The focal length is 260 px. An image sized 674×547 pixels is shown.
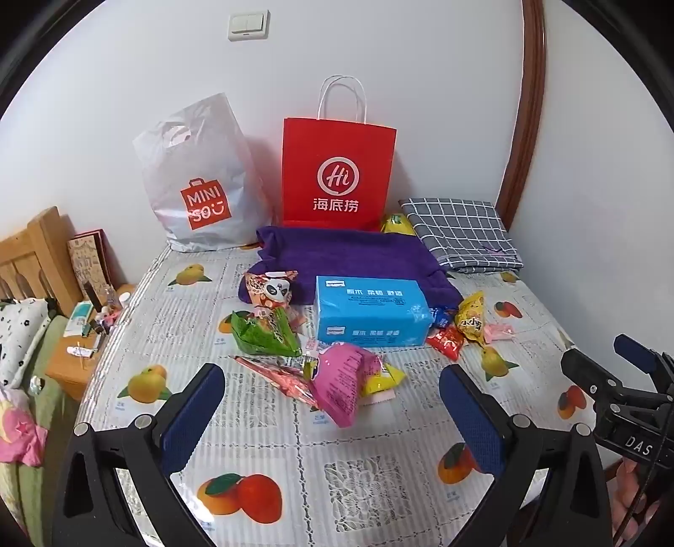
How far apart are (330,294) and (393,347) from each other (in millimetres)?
118

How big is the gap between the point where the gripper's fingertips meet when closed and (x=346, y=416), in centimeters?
11.1

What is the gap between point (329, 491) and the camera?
0.636 feet

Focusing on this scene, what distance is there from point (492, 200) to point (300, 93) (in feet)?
2.187

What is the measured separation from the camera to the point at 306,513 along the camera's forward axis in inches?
6.83

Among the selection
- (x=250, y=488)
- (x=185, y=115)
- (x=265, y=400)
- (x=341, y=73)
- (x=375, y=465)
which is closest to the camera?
(x=250, y=488)

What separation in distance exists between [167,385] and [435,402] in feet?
1.088

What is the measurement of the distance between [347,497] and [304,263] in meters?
0.402

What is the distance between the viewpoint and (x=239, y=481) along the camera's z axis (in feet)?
0.619

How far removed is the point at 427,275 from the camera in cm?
49.1

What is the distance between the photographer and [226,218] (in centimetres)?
46.5

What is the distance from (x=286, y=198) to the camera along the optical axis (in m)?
0.510

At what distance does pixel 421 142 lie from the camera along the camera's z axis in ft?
1.858

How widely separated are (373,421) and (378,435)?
0.69 inches

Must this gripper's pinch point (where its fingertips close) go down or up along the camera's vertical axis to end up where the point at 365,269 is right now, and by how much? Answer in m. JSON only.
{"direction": "up", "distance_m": 0.080}

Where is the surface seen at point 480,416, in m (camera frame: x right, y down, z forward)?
(0.051, 0.043, 0.071)

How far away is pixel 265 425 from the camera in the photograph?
0.243 meters

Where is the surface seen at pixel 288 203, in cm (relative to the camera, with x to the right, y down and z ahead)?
(-9.2, -18.7, 51.8)

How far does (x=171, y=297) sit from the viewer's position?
0.384 metres

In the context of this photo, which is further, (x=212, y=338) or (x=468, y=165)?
(x=468, y=165)

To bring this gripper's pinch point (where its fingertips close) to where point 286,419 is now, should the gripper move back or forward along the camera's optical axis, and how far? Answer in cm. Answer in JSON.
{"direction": "forward", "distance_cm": 12.1}

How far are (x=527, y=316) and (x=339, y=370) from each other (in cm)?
45.1

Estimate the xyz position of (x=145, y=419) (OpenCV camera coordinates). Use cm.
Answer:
(-6.2, 4.2, 6.1)

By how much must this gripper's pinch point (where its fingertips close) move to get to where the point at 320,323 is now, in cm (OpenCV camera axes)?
(-1.5, 0.3, 18.6)

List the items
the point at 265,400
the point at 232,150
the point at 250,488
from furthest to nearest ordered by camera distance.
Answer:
the point at 232,150
the point at 265,400
the point at 250,488

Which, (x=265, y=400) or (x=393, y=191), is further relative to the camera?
(x=393, y=191)

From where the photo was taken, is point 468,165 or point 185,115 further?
point 468,165
